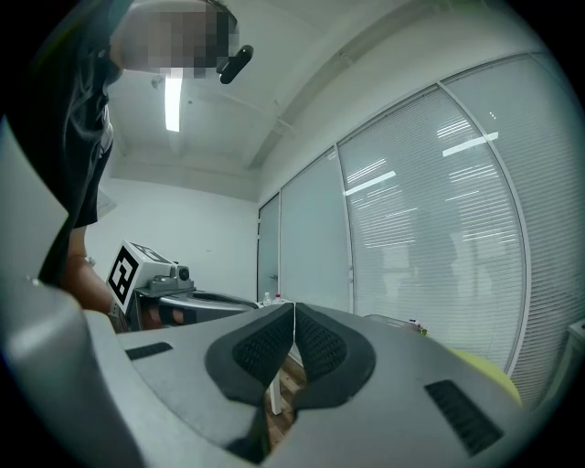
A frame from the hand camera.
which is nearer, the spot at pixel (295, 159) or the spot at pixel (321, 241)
spot at pixel (321, 241)

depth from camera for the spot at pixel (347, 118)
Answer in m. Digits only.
1.11

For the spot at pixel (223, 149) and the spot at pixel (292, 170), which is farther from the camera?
spot at pixel (223, 149)

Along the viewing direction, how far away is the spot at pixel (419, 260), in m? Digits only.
0.62

